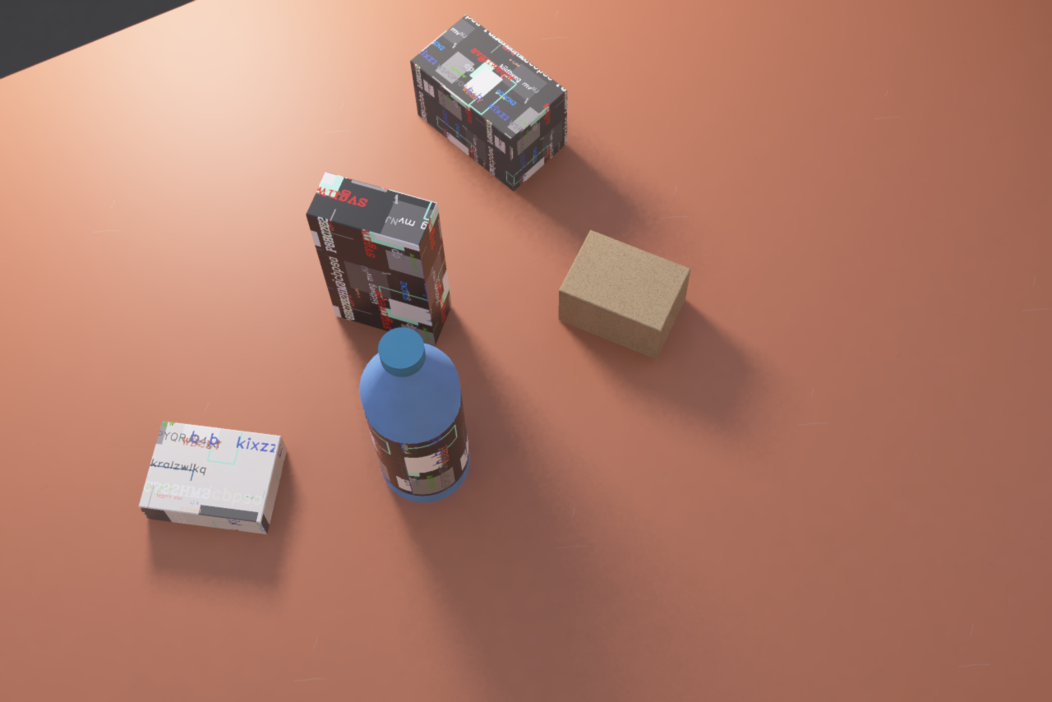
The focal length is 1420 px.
| distance from the bottle near 416,417 to the box near 214,478 | 8 inches |
| distance from camera to the bottle near 416,417 | 38 inches |
| the box near 214,478 z distance from camera | 42 inches |
| the spot at pixel 244,436 depth value | 43 inches |
| the spot at pixel 25,649 camera range | 41 inches |
